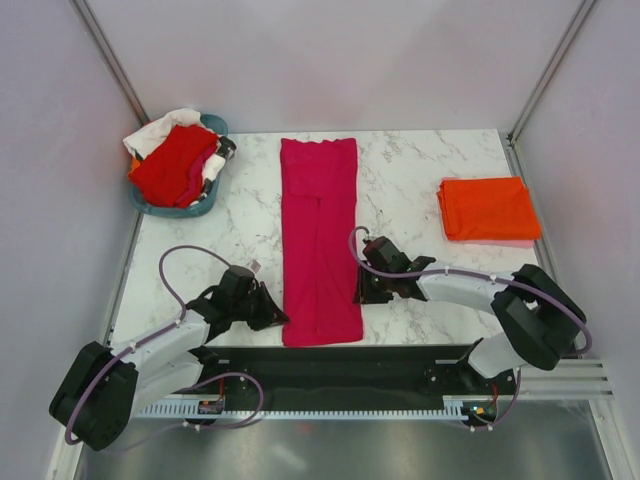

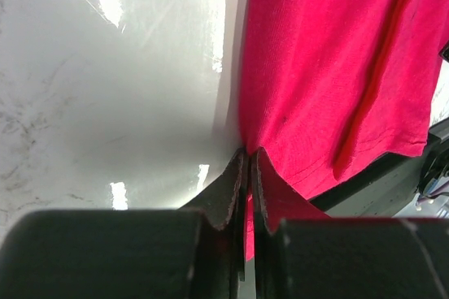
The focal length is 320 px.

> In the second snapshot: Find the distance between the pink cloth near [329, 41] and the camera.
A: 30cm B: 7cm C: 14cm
C
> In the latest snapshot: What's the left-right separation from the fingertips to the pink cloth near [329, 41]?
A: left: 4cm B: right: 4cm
B
